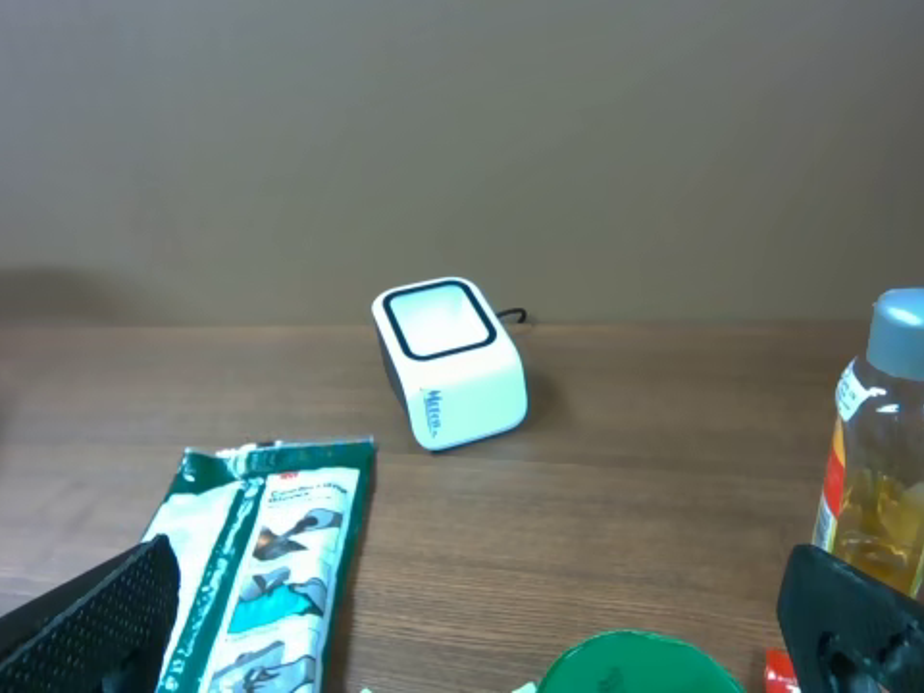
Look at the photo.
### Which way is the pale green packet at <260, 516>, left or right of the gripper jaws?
left

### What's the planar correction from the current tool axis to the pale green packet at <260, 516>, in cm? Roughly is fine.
left 13; down 18

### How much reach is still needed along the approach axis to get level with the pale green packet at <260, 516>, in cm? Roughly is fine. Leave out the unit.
23

